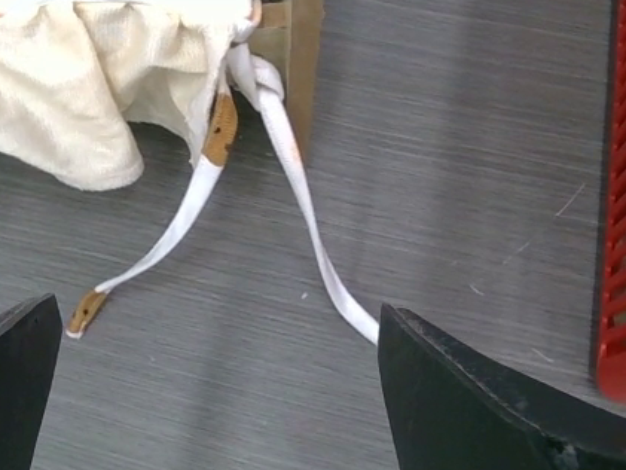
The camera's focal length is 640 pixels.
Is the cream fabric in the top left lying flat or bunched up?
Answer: It is bunched up in loose folds.
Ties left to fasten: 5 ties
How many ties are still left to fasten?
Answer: There are 5 ties left to fasten.
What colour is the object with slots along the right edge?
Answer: It is red.
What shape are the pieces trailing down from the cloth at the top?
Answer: They are long, thin strips that curve as they trail down.
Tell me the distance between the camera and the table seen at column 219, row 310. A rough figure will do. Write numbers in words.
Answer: thirty-six centimetres
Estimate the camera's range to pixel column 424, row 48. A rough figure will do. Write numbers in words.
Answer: forty-three centimetres
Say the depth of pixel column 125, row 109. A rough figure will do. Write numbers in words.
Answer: thirty-one centimetres
